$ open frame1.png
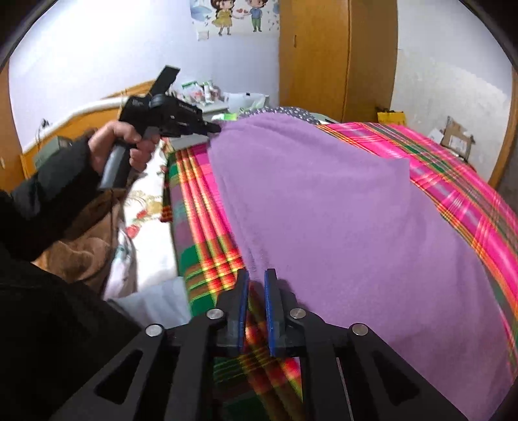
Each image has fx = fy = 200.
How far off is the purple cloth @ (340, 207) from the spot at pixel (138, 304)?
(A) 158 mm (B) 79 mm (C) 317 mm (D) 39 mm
C
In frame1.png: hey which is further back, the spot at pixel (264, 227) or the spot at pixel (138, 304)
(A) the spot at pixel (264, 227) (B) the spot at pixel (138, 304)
B
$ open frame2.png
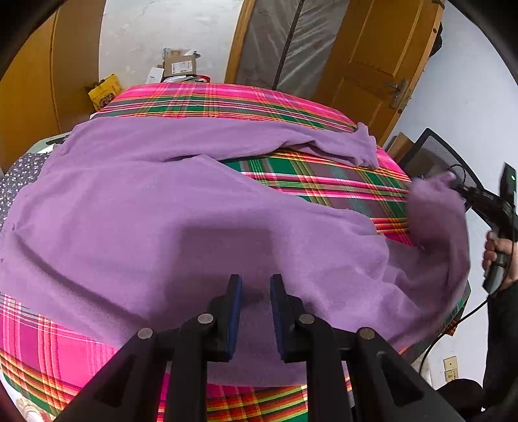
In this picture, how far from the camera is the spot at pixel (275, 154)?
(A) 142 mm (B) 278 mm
B
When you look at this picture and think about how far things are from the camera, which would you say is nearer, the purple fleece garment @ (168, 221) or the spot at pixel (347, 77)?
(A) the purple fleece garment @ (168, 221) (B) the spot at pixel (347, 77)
A
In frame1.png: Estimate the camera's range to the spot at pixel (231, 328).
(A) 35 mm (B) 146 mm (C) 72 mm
C
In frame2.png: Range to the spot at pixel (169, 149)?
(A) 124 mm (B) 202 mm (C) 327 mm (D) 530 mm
B
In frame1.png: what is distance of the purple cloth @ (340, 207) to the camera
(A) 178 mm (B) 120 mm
A
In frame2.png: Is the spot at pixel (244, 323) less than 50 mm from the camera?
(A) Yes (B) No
B
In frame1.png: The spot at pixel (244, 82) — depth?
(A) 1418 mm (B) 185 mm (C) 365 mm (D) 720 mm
A
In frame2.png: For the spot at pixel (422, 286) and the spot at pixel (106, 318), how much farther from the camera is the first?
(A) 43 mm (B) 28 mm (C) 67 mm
C
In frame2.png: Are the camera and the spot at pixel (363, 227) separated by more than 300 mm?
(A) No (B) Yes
A
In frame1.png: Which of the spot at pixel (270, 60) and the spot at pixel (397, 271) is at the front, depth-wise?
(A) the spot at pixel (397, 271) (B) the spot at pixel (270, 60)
A
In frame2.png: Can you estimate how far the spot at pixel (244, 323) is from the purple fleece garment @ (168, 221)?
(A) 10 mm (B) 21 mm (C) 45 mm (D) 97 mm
D
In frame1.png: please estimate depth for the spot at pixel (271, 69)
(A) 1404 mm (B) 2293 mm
A
